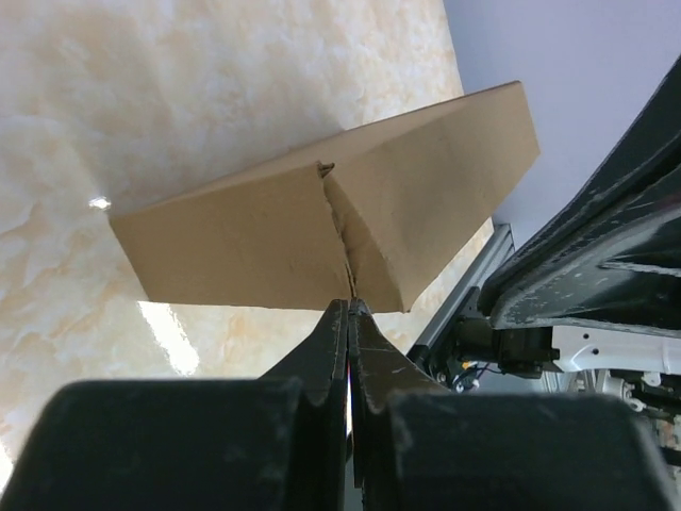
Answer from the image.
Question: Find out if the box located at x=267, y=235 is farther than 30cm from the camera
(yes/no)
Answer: no

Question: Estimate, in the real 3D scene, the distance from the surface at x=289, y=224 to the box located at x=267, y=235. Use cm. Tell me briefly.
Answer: Going straight from the surface at x=289, y=224 to the box located at x=267, y=235 covers 1.6cm.

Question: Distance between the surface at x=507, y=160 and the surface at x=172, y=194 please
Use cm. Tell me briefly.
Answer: The distance separating the surface at x=507, y=160 and the surface at x=172, y=194 is roughly 22.3cm.

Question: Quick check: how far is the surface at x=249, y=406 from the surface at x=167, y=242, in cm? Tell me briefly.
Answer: The distance of the surface at x=249, y=406 from the surface at x=167, y=242 is about 21.2cm.

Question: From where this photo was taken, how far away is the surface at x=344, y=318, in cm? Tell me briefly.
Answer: From the lens, the surface at x=344, y=318 is about 12.1cm away.

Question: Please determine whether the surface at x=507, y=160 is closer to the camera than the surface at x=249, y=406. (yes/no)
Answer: no

